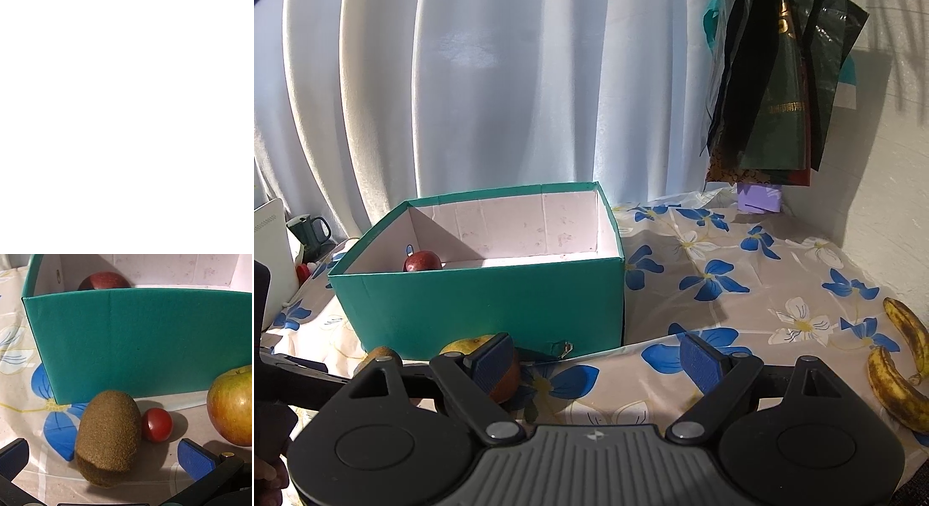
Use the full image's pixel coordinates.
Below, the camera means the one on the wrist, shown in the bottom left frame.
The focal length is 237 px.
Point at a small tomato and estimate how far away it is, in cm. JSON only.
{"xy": [157, 425], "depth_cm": 17.1}
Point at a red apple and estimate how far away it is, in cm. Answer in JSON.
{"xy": [105, 281], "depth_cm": 21.5}
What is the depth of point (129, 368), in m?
0.17
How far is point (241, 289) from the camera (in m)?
0.31
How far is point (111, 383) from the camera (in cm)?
18.8
